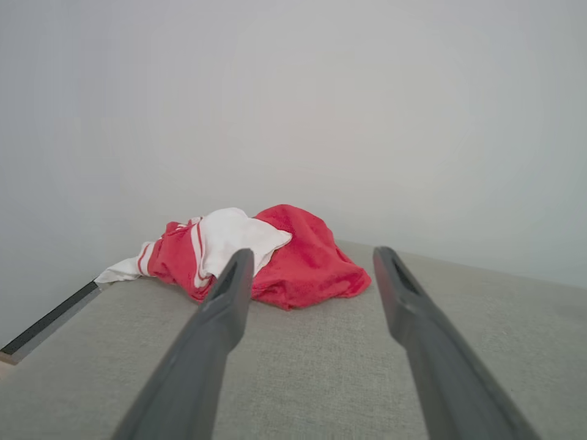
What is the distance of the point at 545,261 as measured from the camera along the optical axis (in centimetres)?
61.3

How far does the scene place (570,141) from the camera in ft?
1.67

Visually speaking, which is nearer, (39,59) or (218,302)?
(218,302)

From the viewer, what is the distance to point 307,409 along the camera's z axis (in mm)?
241

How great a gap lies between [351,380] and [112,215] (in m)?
0.74

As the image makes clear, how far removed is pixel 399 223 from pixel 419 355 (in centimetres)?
60.2

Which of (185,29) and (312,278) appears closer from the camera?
(312,278)

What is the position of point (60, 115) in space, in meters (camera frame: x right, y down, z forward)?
(-0.515, -0.233, 0.677)

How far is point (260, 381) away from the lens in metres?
0.26

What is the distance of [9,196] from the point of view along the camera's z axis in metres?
0.63

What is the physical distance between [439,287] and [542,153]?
0.38m

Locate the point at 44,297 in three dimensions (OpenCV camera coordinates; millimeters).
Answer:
(-612, 193, 767)

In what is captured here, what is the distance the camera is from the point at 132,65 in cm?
59.8

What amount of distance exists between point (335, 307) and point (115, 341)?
0.738 feet

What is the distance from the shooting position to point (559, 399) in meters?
0.25

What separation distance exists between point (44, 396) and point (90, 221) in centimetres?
65.2

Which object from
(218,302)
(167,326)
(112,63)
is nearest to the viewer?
(218,302)

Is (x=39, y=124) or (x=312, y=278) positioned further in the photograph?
(x=39, y=124)

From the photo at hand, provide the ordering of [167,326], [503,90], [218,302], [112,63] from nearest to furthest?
[218,302]
[167,326]
[503,90]
[112,63]

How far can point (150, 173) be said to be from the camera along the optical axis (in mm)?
701

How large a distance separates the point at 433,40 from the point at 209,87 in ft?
1.38

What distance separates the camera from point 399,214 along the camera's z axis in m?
0.63

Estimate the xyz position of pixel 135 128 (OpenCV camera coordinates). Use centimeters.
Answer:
(-33.9, -19.8, 65.8)
